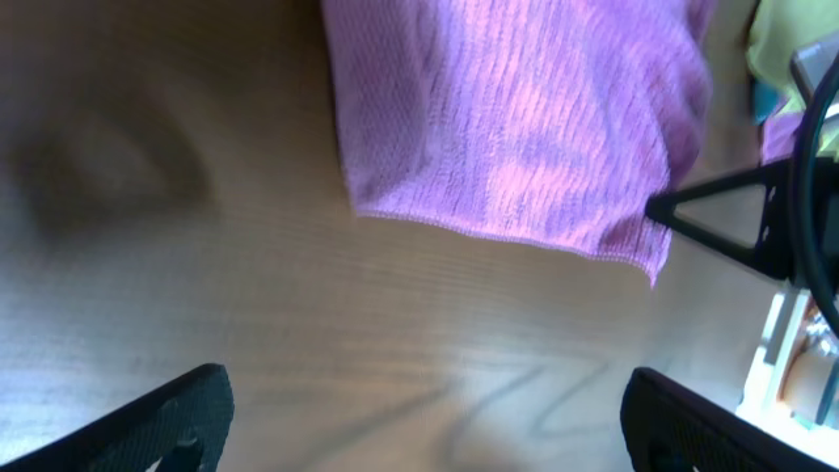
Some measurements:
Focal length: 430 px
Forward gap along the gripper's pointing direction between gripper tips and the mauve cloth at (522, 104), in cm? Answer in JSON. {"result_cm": 14.6}
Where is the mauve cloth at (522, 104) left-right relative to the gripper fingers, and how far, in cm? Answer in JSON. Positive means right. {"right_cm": 5.0}
